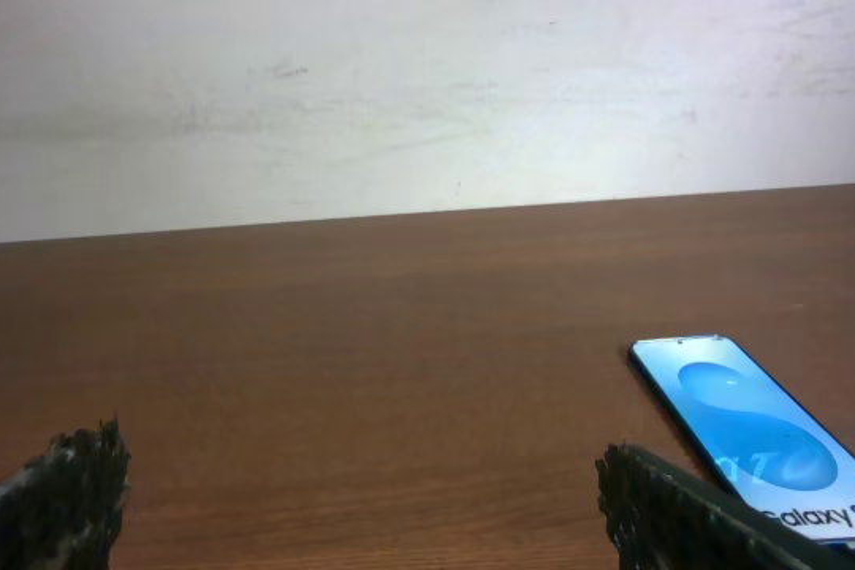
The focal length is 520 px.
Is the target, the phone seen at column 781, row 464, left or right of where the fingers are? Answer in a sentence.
The lateral correction needed for the phone seen at column 781, row 464 is to the right.

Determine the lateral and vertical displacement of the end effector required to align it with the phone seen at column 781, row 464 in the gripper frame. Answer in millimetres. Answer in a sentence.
The sideways and vertical offset from the gripper's axis to the phone seen at column 781, row 464 is 226 millimetres to the right and 140 millimetres down.

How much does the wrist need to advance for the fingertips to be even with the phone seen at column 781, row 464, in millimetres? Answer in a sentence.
For the fingertips to be even with the phone seen at column 781, row 464, the arm must advance 139 millimetres.

